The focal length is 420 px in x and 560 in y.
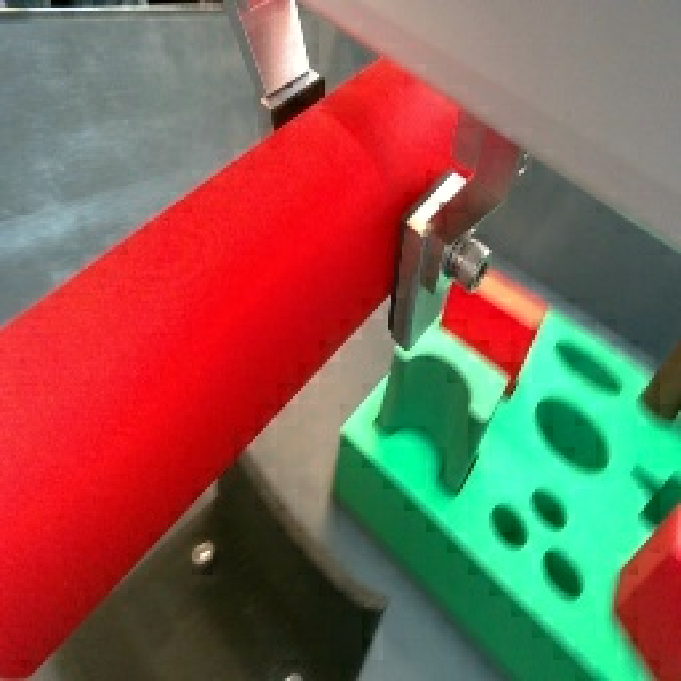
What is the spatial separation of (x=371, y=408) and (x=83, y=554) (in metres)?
0.210

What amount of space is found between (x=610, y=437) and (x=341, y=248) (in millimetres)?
284

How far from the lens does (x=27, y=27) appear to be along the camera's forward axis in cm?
34.6

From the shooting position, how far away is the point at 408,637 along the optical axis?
24.4 cm

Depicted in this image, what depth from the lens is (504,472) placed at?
26.3cm

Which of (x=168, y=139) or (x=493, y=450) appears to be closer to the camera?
(x=493, y=450)

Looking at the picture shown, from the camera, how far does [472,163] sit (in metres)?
0.106

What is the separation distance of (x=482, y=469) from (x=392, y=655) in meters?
0.099

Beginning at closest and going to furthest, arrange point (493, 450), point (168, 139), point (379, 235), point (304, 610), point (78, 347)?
1. point (78, 347)
2. point (379, 235)
3. point (304, 610)
4. point (493, 450)
5. point (168, 139)

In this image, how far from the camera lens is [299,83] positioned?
5.42 inches

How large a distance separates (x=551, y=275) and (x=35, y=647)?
1.782 feet

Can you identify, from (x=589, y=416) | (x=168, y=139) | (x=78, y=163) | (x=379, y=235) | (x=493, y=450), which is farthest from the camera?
(x=168, y=139)

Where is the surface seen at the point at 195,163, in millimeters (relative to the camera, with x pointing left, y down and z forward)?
(140, -135, 420)

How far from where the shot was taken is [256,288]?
0.318 ft

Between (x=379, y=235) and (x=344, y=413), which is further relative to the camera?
(x=344, y=413)

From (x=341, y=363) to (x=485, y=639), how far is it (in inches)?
7.73

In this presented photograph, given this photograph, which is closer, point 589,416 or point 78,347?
point 78,347

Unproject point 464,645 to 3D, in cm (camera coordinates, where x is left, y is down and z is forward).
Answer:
(-7.8, 13.7, 24.6)

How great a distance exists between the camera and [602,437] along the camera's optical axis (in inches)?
11.75

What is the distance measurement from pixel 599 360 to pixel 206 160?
39.9cm

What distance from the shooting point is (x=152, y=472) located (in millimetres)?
89

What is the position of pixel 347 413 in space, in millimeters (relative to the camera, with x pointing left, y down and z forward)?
(-12, 45, 342)

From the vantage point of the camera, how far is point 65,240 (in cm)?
34.0
